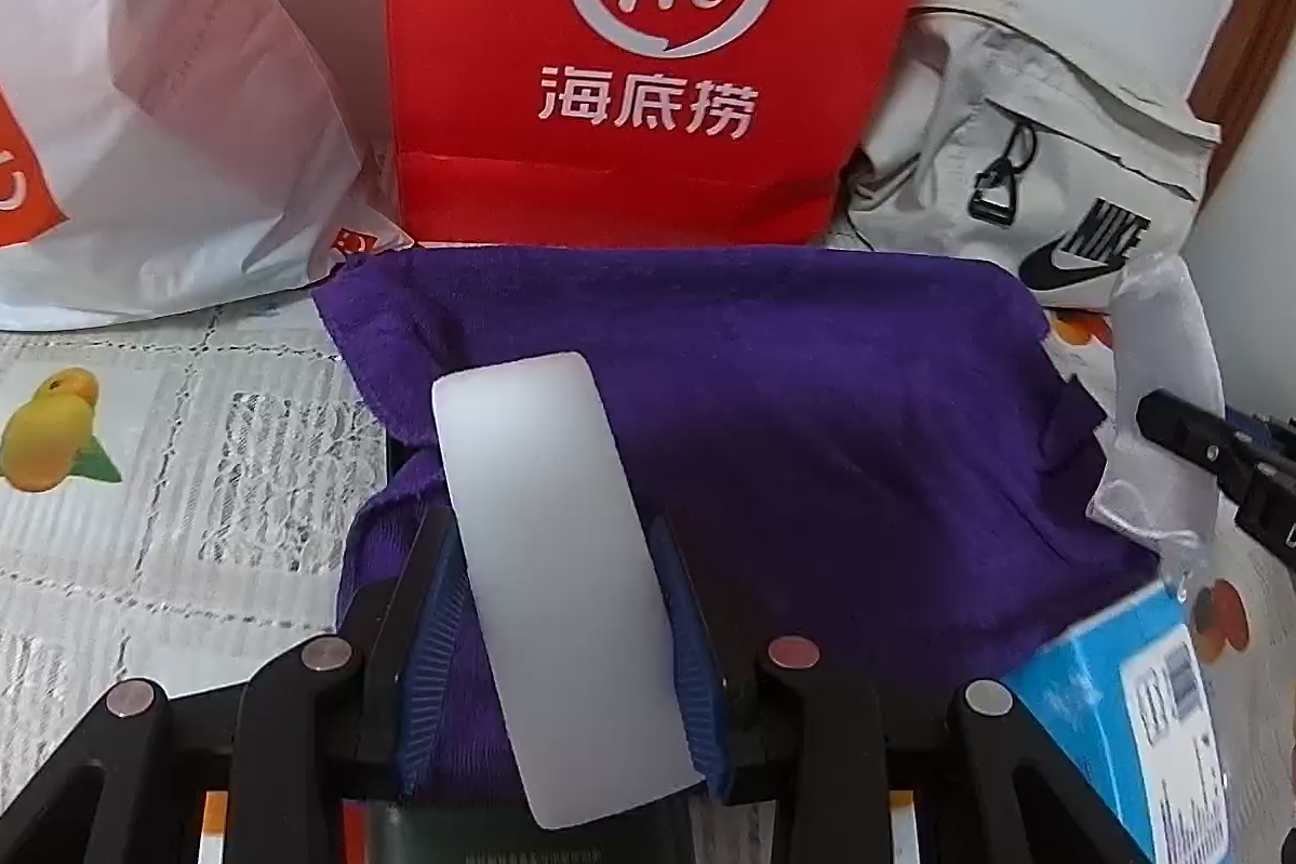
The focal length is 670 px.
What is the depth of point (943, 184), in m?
0.321
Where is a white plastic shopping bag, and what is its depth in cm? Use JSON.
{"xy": [95, 122], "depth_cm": 16.7}
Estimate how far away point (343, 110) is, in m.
0.290
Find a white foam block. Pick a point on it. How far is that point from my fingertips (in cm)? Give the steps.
Where the fingertips would meet: pixel (555, 531), depth ≈ 13.1 cm
White foam block: pixel (564, 586), depth ≈ 10.5 cm
Forward = object depth − fingertip depth = 10.5 − 13.1 = -2.6 cm
Right of the fingertips ≈ 0.2 cm
Down from the fingertips ≈ 0.3 cm
Straight-line distance = √(forward² + right² + down²) = √((-2.6)² + 0.2² + 0.3²) = 2.6 cm
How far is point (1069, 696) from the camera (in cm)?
16.0
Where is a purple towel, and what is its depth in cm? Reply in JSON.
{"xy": [865, 429], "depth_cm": 27.9}
